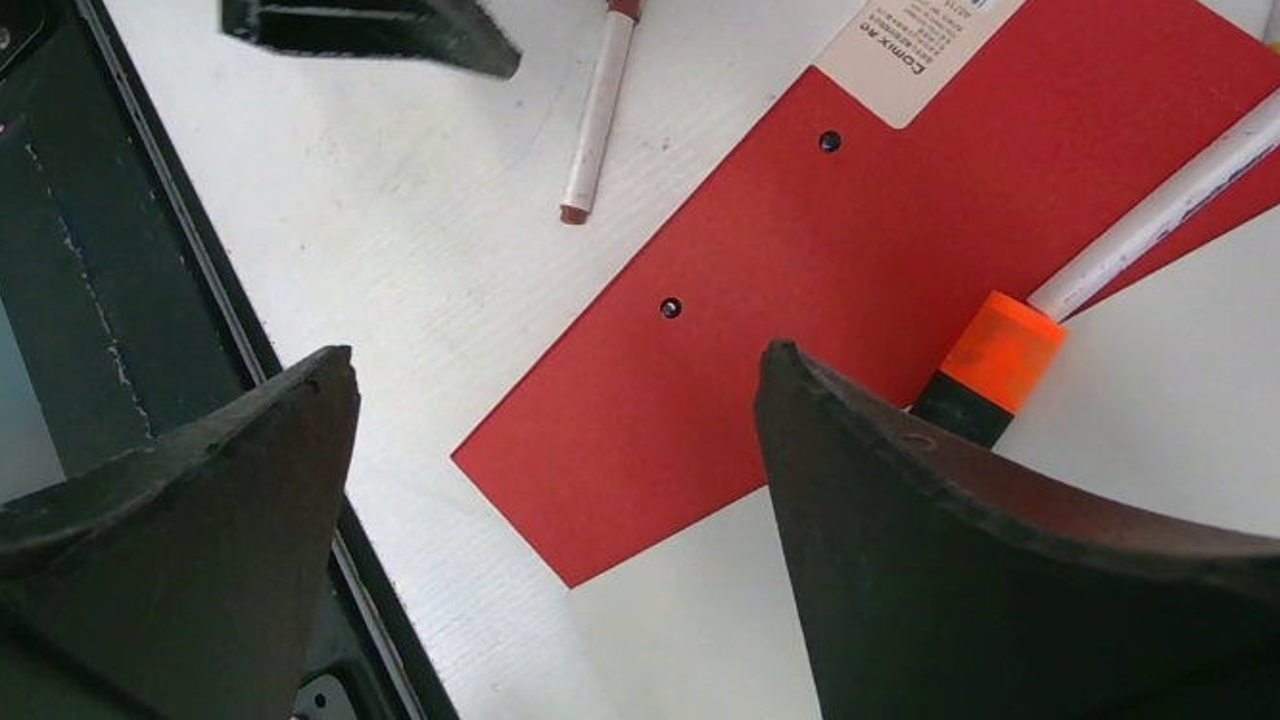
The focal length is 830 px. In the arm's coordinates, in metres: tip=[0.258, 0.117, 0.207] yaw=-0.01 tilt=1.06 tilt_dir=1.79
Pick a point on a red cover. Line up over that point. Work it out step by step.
Red cover: at (839, 250)
Spot straight below the gripper: (732, 373)
Gap right in the image ≈ 0.041 m
Gap up in the image ≈ 0.044 m
Image right, in the arm's axes = (cos(yaw), sin(yaw)) = (cos(-0.01), sin(-0.01)) = (1.000, -0.010)
Image up, in the arm's axes = (-sin(yaw), cos(yaw)) = (0.010, 1.000)
Move = gap right * image right + gap up * image up = 0.041 * (1.000, -0.010) + 0.044 * (0.010, 1.000) = (0.041, 0.044) m
New position = tip + move = (0.258, 0.117) + (0.041, 0.044) = (0.299, 0.161) m
Length of the move = sqrt(0.041^2 + 0.044^2) = 0.060 m
Lined up to begin with (within 0.02 m)? 0.060 >= 0.02, so no
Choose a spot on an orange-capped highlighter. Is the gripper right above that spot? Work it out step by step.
Orange-capped highlighter: at (998, 360)
Spot straight below the gripper: (732, 373)
Gap right in the image ≈ 0.089 m
Gap up in the image ≈ 0.004 m
Image right, in the arm's axes = (cos(yaw), sin(yaw)) = (cos(-0.01), sin(-0.01)) = (1.000, -0.010)
Image up, in the arm's axes = (-sin(yaw), cos(yaw)) = (0.010, 1.000)
Move = gap right * image right + gap up * image up = 0.089 * (1.000, -0.010) + 0.004 * (0.010, 1.000) = (0.089, 0.003) m
New position = tip + move = (0.258, 0.117) + (0.089, 0.003) = (0.347, 0.120) m
Length of the move = sqrt(0.089^2 + 0.003^2) = 0.089 m
Lined up (within 0.02 m)? 0.089 >= 0.02, so no
